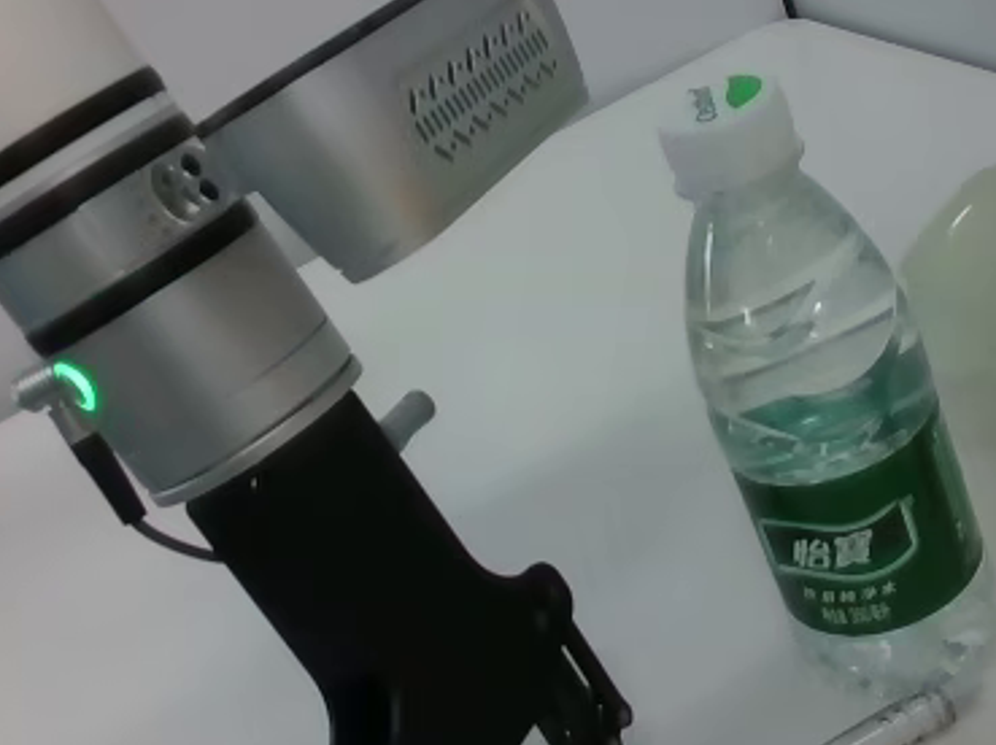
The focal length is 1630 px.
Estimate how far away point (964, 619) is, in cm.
45.5
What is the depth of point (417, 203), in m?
0.352
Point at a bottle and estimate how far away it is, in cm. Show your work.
Location: (811, 365)
Edges: (717, 429), (923, 357)
Span in pixels = sqrt((923 - 717)^2 + (429 - 357)^2) = 218 px
Physical span: about 5.7 cm
Depth = focal length * physical span / span in pixels = 1630 * 5.7 / 218 = 42.6 cm
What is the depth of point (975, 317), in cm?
55.9
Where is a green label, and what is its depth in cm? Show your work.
Location: (878, 546)
Edges: (772, 568), (967, 505)
Span in pixels = sqrt((967 - 772)^2 + (568 - 505)^2) = 205 px
Physical span: about 5.6 cm
Depth = focal length * physical span / span in pixels = 1630 * 5.6 / 205 = 44.5 cm
